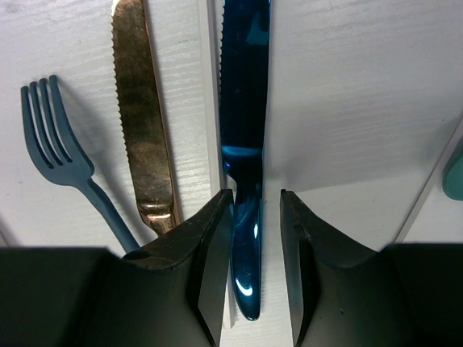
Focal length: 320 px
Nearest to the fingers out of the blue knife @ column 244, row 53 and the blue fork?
the blue knife
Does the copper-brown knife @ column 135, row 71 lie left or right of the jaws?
left
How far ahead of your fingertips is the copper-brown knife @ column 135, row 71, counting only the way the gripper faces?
approximately 2.8 centimetres
